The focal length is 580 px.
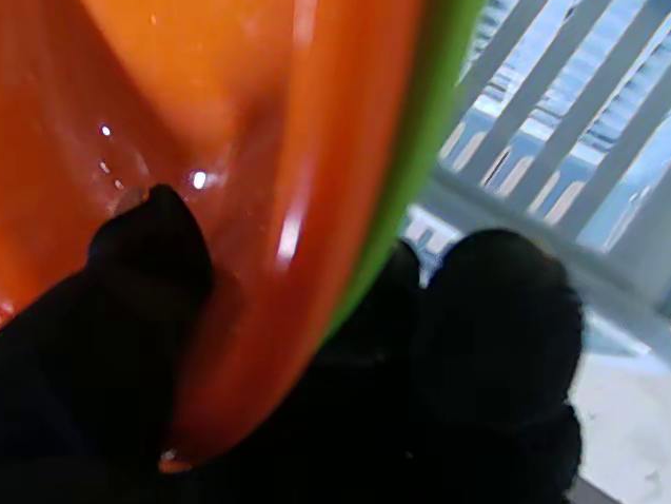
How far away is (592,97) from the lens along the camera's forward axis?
250mm

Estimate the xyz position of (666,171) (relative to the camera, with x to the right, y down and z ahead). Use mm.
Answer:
(123, -30, 242)

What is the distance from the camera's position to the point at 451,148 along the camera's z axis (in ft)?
0.830

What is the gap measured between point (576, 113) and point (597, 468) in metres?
0.445

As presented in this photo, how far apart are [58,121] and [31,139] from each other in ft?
0.033

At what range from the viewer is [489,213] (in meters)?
0.236

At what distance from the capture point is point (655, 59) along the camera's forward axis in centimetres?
25.1

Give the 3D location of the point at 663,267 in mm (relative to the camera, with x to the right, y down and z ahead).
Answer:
(120, 6, 236)

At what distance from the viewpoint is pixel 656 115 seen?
0.806ft

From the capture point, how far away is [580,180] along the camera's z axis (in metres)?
0.244

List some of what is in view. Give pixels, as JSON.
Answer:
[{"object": "orange bowl", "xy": [126, 73]}, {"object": "green bowl", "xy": [441, 62]}]

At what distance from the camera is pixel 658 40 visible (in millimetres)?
252

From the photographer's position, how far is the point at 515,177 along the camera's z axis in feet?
0.808
